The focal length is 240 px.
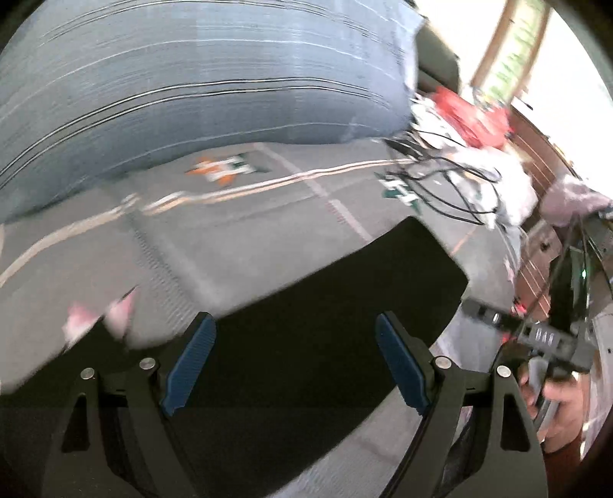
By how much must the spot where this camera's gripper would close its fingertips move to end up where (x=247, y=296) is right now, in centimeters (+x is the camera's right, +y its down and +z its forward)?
(-3.9, 0.3, 4.9)

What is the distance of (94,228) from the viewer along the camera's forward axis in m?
0.181

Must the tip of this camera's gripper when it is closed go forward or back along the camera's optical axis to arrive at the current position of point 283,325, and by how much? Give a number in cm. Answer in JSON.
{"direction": "forward", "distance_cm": 2.7}

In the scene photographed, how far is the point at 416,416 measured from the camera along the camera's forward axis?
0.492ft

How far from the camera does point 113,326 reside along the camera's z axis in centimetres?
13.3

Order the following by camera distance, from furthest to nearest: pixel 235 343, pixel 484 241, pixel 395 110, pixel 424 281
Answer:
1. pixel 395 110
2. pixel 484 241
3. pixel 424 281
4. pixel 235 343

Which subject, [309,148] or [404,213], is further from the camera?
[309,148]

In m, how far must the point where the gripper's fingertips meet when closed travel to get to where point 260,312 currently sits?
0.041

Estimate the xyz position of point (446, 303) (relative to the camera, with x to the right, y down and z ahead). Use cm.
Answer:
(14.7, 5.4, 19.3)

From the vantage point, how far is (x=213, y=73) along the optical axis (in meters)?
0.241

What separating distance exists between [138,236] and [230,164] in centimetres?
16.7

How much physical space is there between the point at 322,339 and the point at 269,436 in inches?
3.05

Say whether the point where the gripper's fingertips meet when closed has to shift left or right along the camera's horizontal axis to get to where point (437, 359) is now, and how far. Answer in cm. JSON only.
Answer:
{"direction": "right", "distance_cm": 5.0}

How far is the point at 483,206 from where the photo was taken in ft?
1.266

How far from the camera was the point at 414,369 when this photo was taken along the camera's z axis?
0.213ft

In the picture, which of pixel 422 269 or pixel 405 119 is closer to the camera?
pixel 422 269

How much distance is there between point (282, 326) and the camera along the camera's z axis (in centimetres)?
15.7

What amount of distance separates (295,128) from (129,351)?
0.399 metres

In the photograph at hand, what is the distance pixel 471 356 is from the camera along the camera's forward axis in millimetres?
195

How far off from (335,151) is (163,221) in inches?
12.63

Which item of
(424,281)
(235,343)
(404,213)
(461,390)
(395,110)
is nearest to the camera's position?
(461,390)

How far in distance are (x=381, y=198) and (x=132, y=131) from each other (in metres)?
0.354

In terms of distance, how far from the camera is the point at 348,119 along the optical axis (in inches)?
16.85

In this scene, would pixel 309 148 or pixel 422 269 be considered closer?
pixel 422 269

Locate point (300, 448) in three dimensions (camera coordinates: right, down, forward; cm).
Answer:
(0.2, 12.4, 10.7)

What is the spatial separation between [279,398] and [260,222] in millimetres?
162

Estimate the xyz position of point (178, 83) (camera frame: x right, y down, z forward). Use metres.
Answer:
(-0.154, -0.215, 0.222)
